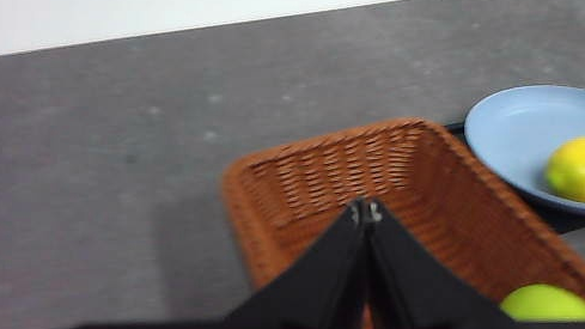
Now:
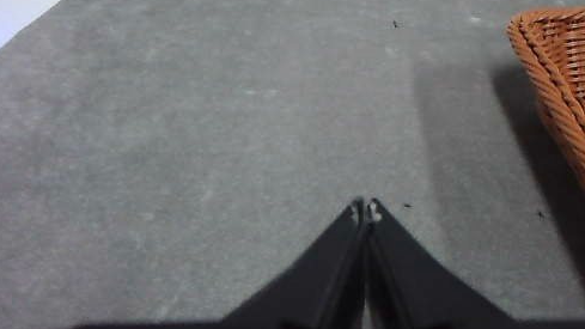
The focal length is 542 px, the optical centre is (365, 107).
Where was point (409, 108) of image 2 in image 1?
[148, 268]
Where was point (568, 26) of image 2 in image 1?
[277, 164]
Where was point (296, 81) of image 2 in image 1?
[24, 266]
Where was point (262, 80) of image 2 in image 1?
out of view
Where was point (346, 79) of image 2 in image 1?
[80, 248]
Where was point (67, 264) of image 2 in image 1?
out of view
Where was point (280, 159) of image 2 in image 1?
out of view
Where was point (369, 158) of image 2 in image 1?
out of view
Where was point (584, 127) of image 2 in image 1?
hidden
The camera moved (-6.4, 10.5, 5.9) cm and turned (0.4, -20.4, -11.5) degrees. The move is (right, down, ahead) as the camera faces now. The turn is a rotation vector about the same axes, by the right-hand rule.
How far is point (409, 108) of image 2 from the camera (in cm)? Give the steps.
In image 1: (148, 268)
Lens distortion: small
With the camera's turn undone = (148, 268) rotated by (-0.4, 20.4, 11.5) degrees = (325, 235)
Disparity in y = 235 - 108 = 127 px
Pixels from centre = 235 - 107 = 128 px
Depth = (focal length * move down - pixels from centre * move ahead) / disparity = (542 * 10.5 - 128 * 5.9) / 127 = (5691 - 755.2) / 127 = 4935.8 / 127 = 38.9 cm
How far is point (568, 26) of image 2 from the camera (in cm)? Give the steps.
In image 1: (277, 164)
Lens distortion: small
With the camera's turn undone = (277, 164) rotated by (-0.4, 20.4, 11.5) degrees = (461, 169)
Disparity in y = 169 - 26 = 143 px
Pixels from centre = 169 - 107 = 62 px
Depth = (focal length * move down - pixels from centre * move ahead) / disparity = (542 * 10.5 - 62 * 5.9) / 143 = (5691 - 365.8) / 143 = 5325.2 / 143 = 37.2 cm
